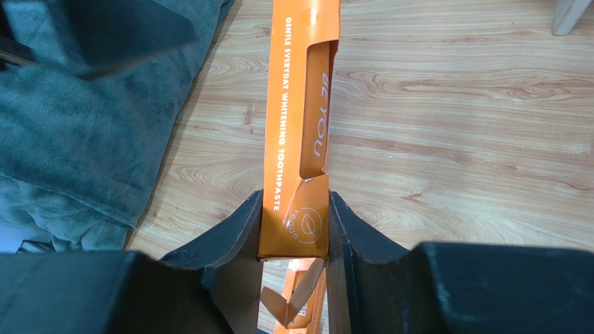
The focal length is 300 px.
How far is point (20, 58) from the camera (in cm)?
16.0
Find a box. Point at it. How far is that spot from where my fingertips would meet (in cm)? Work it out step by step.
Where the fingertips would meet: at (292, 200), depth ≈ 14.9 cm
Box: at (306, 20), depth ≈ 13.2 cm
Forward = object depth - fingertip depth = 13.2 - 14.9 = -1.7 cm
Right of the fingertips ≈ 0.6 cm
Down from the fingertips ≈ -8.2 cm
Total distance = √(forward² + right² + down²) = √((-1.7)² + 0.6² + (-8.2)²) = 8.4 cm
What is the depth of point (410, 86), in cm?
41.5
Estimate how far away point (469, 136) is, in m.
0.362
